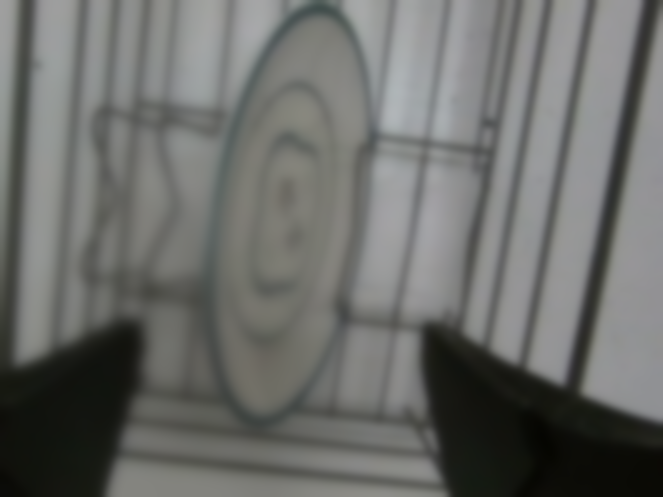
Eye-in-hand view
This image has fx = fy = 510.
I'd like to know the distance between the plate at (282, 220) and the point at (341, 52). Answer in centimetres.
7.9 centimeters
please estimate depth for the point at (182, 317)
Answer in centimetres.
31.6 centimeters
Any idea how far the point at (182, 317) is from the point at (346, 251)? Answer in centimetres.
11.3 centimeters
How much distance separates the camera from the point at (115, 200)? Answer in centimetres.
30.5 centimeters
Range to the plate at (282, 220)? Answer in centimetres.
22.5 centimeters
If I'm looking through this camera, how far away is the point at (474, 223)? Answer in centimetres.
33.0 centimeters
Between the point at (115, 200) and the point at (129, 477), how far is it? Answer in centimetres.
18.3 centimeters
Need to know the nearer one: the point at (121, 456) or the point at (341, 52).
the point at (341, 52)
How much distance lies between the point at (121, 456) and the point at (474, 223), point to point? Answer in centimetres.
27.5 centimeters
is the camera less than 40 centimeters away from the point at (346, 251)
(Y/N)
Y
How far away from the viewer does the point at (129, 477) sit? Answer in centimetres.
32.0 centimeters
